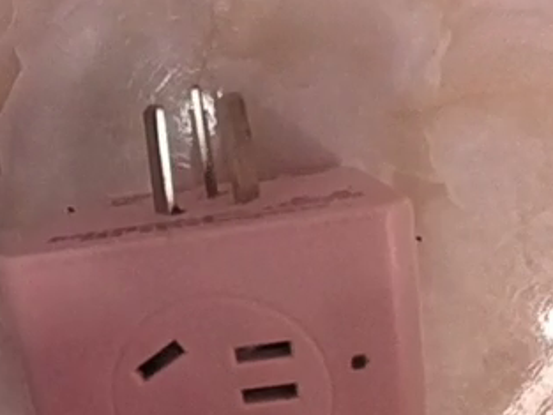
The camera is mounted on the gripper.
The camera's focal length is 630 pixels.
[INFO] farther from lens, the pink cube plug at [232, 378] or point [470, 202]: Point [470, 202]
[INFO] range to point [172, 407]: 8.3 centimeters
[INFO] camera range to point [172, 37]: 13.4 centimeters
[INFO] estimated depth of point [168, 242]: 8.1 centimeters
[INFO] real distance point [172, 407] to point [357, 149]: 7.6 centimeters
